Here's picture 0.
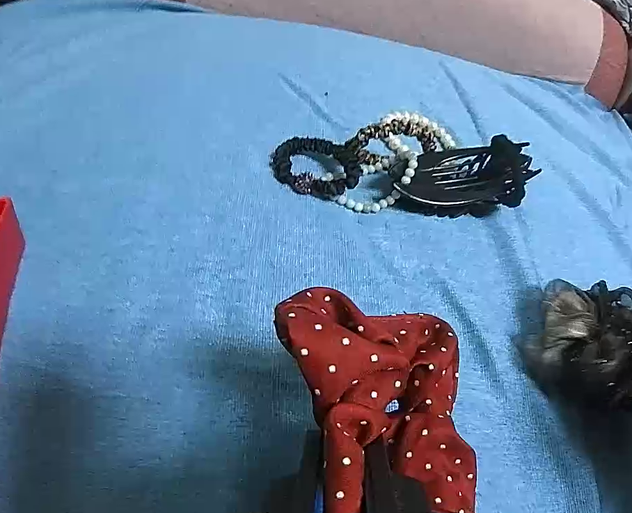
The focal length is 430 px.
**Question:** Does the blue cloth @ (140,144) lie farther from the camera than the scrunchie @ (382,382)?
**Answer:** Yes

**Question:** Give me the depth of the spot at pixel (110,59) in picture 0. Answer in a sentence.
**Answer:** Seen from the camera, the spot at pixel (110,59) in picture 0 lies at a depth of 13.6 inches.

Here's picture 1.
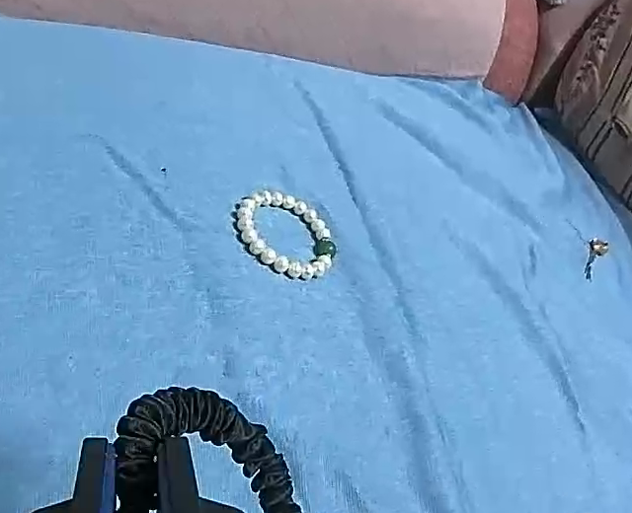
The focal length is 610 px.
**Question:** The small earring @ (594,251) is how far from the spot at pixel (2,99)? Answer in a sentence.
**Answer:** The spot at pixel (2,99) and the small earring @ (594,251) sit about 22.2 inches from each other.

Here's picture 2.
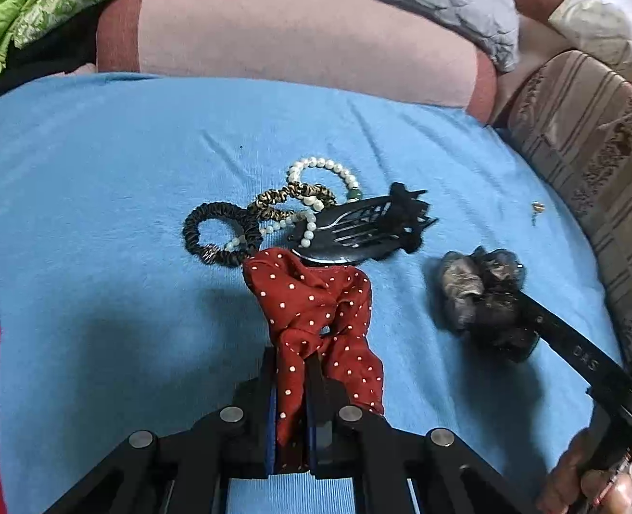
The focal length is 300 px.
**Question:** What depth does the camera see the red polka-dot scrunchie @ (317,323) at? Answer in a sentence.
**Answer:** The red polka-dot scrunchie @ (317,323) has a depth from the camera of 4.3 inches.

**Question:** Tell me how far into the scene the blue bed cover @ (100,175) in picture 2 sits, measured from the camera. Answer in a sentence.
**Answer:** The depth of the blue bed cover @ (100,175) in picture 2 is 8.2 inches.

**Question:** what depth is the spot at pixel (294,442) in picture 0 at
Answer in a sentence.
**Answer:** The spot at pixel (294,442) in picture 0 sits 6.5 inches from the camera.

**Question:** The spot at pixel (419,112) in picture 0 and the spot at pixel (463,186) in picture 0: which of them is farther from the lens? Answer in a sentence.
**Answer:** Between the spot at pixel (419,112) in picture 0 and the spot at pixel (463,186) in picture 0, the greater distance from the camera belongs to the spot at pixel (419,112) in picture 0.

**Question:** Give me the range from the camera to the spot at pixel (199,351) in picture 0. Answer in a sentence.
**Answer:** The distance between the lens and the spot at pixel (199,351) in picture 0 is 7.3 inches.

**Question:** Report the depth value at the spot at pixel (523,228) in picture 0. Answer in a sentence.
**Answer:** The camera sees the spot at pixel (523,228) in picture 0 at a depth of 11.8 inches.

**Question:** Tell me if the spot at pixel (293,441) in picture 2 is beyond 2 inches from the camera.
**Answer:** Yes

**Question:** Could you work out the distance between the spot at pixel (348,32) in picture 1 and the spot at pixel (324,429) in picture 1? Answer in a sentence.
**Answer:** The vector from the spot at pixel (348,32) in picture 1 to the spot at pixel (324,429) in picture 1 has a length of 18.4 inches.

